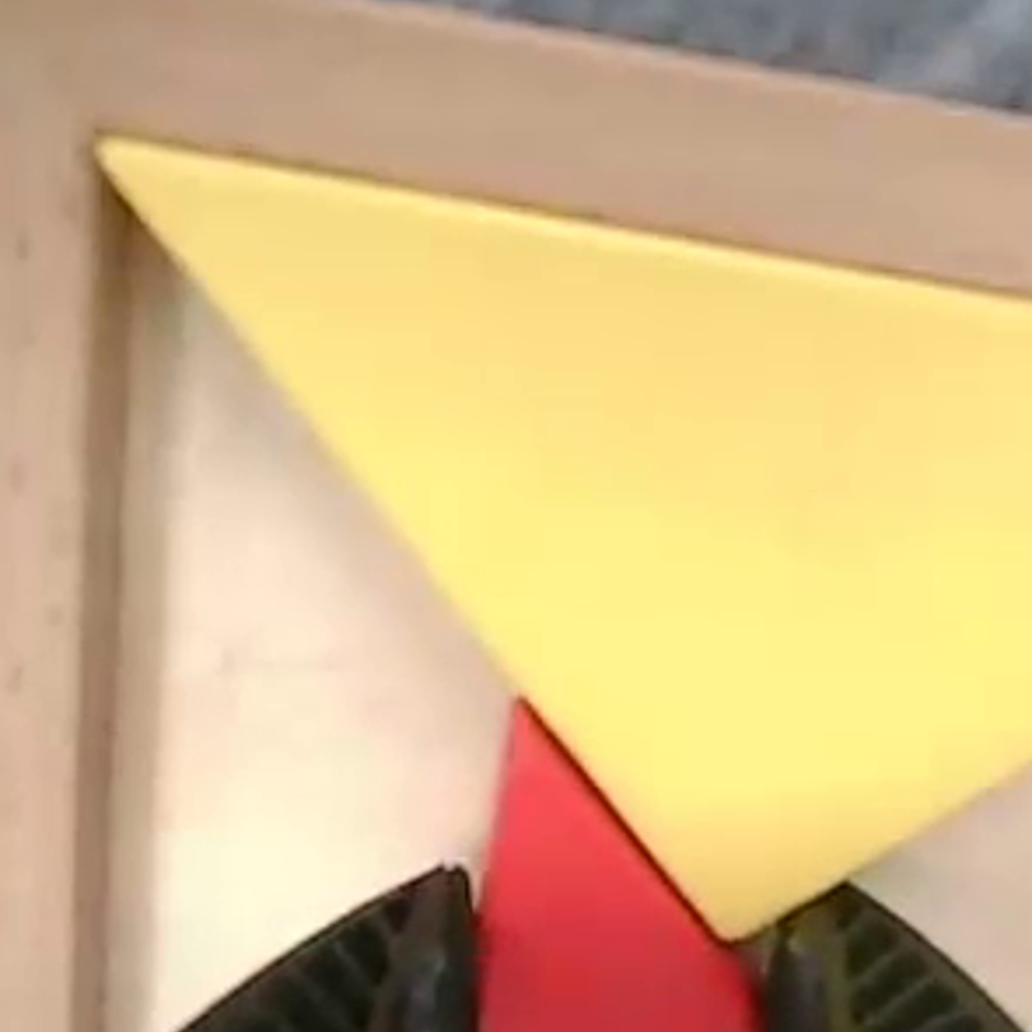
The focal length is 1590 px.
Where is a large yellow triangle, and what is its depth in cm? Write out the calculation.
Position in the image: (813, 536)
Edges: (733, 936), (851, 275)
Span in pixels = √((851 − 733)² + (936 − 275)²) = 671 px
Physical span ≈ 5.0 cm
Distance from the camera = focal length × physical span / span in pixels = 1590 × 5.0 / 671 = 11.8 cm
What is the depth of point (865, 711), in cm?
11.5
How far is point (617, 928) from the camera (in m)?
0.120
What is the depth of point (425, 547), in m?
0.110
